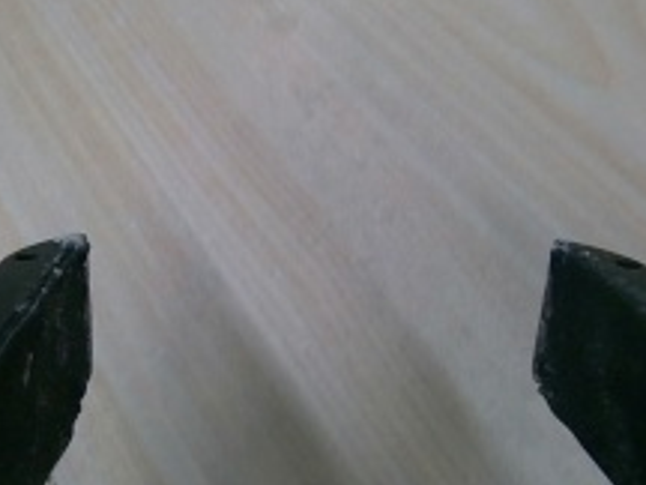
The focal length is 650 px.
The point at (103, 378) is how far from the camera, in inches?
In camera coordinates, the point at (103, 378) has a depth of 5.2 inches.

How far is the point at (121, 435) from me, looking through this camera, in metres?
The range from the camera to the point at (121, 435) is 0.127 metres.

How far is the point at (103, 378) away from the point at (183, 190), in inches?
As the crow flies, the point at (103, 378) to the point at (183, 190) is 1.8 inches.

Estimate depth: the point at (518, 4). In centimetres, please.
The point at (518, 4) is at a depth of 16.5 centimetres.

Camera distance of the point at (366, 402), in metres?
The z-distance from the camera to the point at (366, 402) is 0.132 metres.

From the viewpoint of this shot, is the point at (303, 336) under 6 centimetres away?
No

